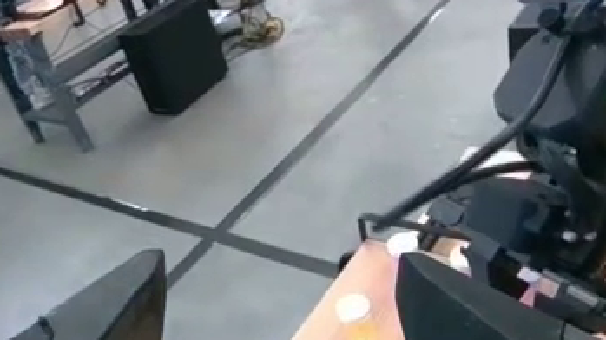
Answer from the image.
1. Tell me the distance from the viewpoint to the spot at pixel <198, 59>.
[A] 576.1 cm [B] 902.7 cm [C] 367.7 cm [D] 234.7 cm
[C] 367.7 cm
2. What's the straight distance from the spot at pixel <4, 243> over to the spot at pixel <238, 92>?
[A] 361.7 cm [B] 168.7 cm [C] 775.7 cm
[B] 168.7 cm
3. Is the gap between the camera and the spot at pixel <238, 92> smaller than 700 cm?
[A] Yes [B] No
[A] Yes
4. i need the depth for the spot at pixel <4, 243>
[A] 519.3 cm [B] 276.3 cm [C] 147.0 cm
[B] 276.3 cm
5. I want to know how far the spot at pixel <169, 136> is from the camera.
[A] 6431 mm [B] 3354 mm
[B] 3354 mm
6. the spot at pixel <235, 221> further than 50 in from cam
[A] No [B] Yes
[B] Yes
